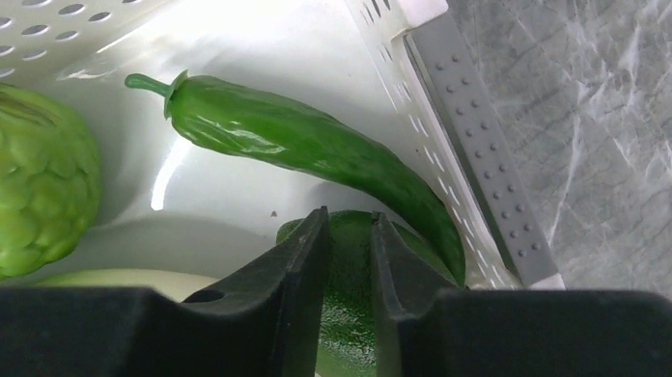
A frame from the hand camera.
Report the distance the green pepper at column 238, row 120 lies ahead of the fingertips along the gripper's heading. 3.5 cm.
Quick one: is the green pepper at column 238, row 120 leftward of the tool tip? Yes.
